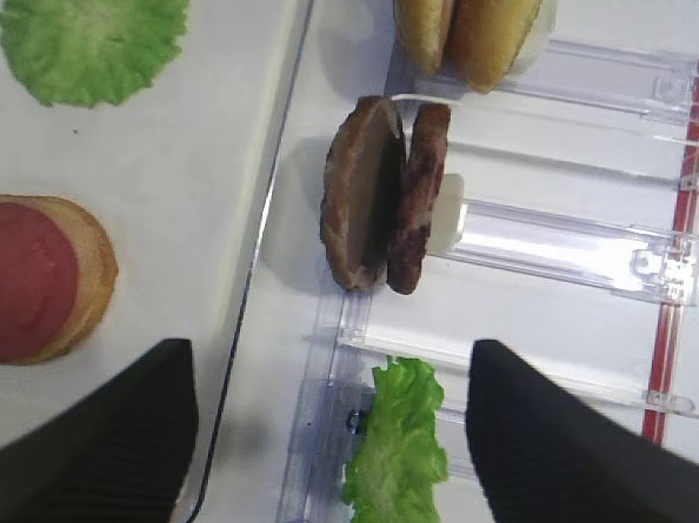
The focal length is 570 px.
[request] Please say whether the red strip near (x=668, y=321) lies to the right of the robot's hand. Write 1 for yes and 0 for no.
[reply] 1
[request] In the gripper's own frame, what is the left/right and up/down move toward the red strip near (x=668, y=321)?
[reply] 17.9 cm to the right, then 8.1 cm down
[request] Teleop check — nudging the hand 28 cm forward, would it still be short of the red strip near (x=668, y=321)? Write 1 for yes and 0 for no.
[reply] 0
